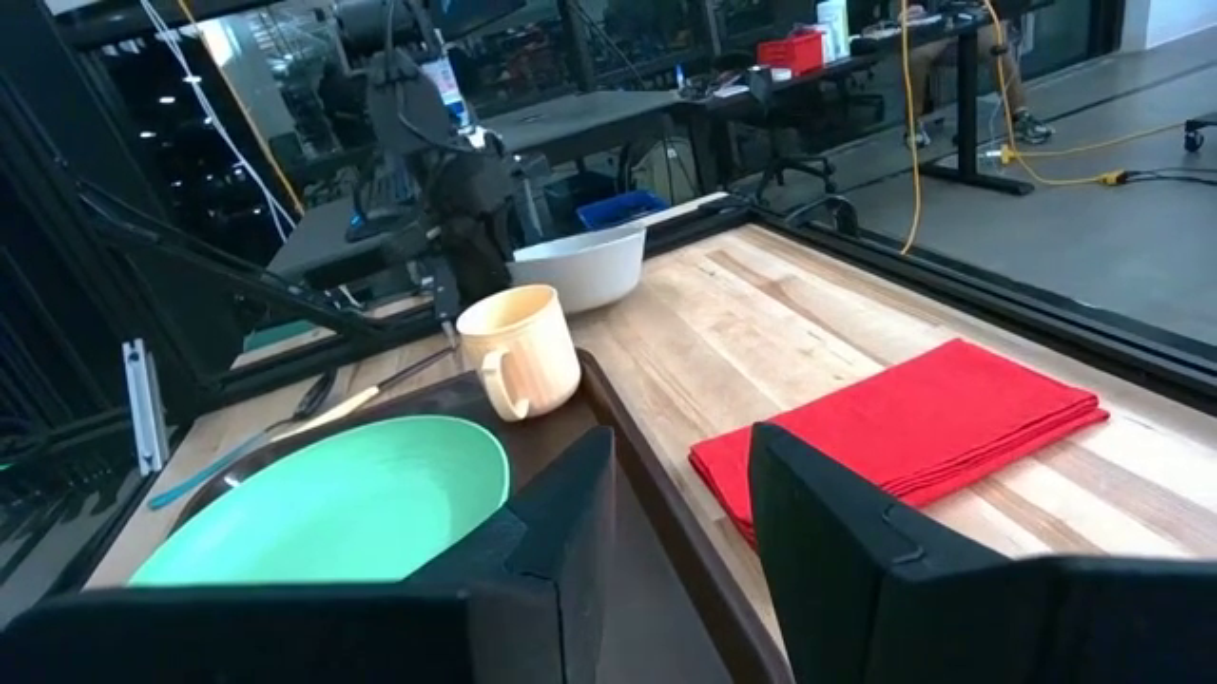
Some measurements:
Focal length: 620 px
- Is the green plate located at x=352, y=510 on the right-hand or left-hand side of the bowl located at x=590, y=265 in this picture?
- Left.
- Can you tell me if the tan mug is too wide for a gripper that opens to 4.1 centimeters?
- Yes.
- the move from the bowl located at x=590, y=265 to the tan mug located at x=518, y=344 in camera left/right, up/down, forward/back?
- 4.9 centimeters to the left; 7.9 centimeters down; 13.9 centimeters back.
- Assuming the green plate located at x=352, y=510 stays put, should the bowl located at x=590, y=265 be carried down or up in the picture to reach it?
- Down.
